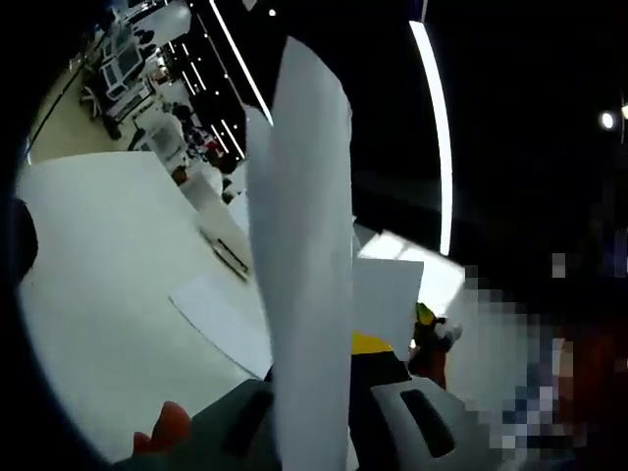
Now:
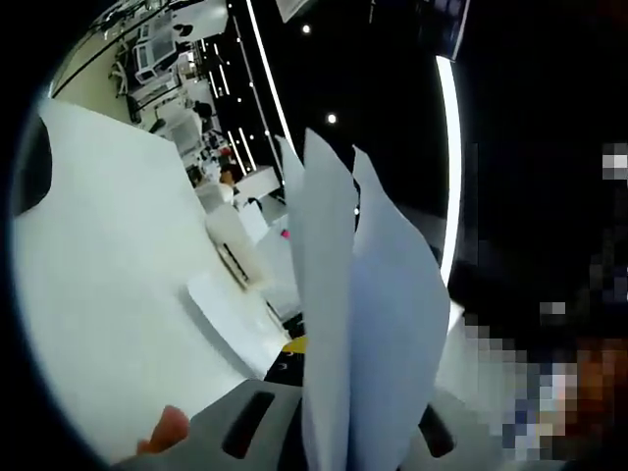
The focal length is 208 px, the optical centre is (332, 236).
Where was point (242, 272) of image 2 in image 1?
[241, 263]
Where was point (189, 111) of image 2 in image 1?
[168, 115]
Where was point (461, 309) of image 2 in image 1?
[464, 271]
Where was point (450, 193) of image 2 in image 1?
[441, 156]
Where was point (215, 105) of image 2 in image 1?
[192, 104]
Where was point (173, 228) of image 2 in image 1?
[161, 239]
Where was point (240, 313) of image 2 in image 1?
[241, 306]
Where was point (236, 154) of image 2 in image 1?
[223, 145]
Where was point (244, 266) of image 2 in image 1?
[241, 257]
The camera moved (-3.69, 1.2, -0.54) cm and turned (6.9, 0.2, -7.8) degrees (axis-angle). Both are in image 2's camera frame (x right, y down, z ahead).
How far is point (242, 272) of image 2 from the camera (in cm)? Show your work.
Match in image 1: (241, 263)
Lens distortion: too large to triangulate
Depth ≈ 90.8 cm
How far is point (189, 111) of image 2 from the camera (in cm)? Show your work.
Match in image 1: (168, 115)
Lens distortion: too large to triangulate
Depth ≈ 156.9 cm
